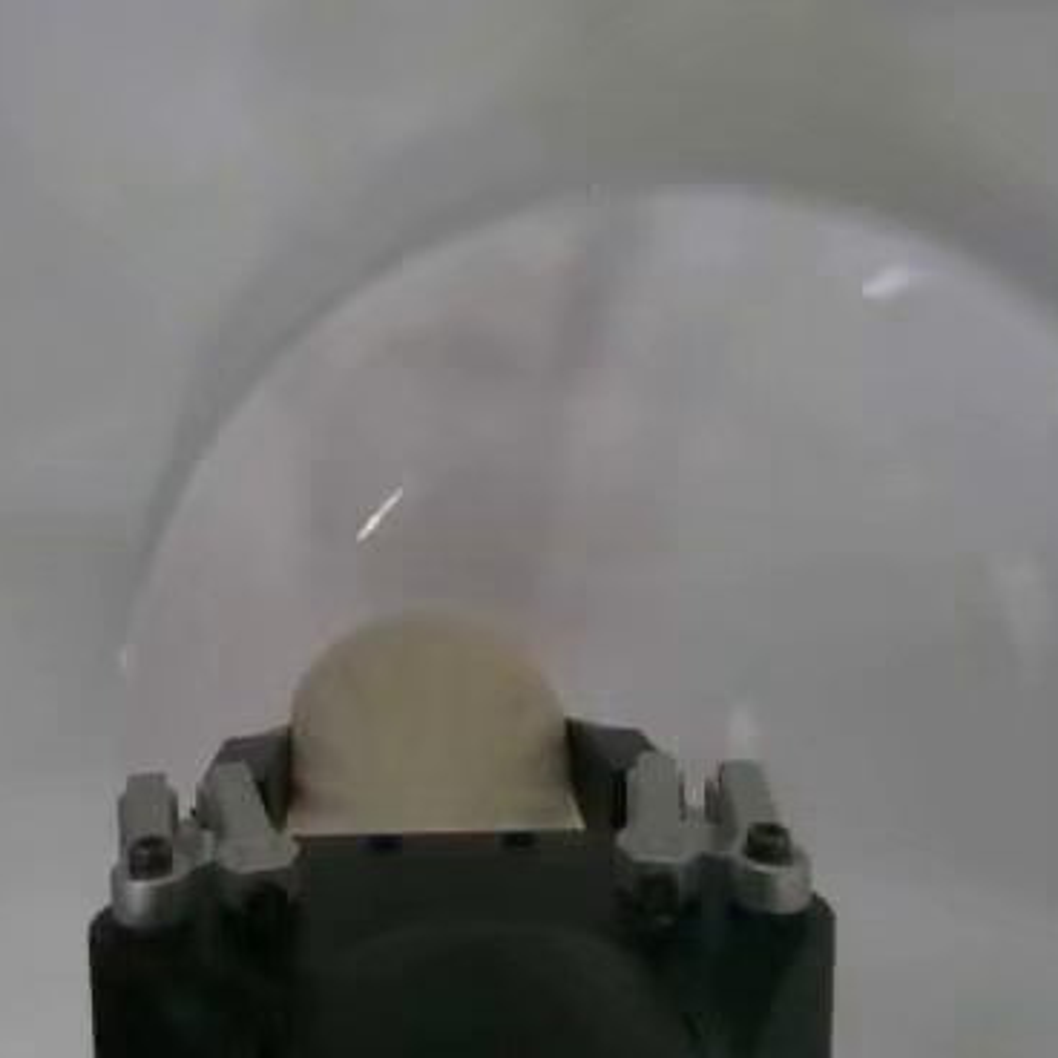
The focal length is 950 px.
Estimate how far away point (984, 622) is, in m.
0.272
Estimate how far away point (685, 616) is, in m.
0.278
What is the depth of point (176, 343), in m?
0.291
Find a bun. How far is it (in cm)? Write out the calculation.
Pixel: (432, 720)
Edges: (289, 724), (565, 719)
Span in pixels = sqrt((565 - 289)**2 + (724 - 719)**2) = 276 px
Physical span ~ 6.7 cm
Depth = focal length * physical span / span in pixels = 950 * 6.7 / 276 = 23.1 cm
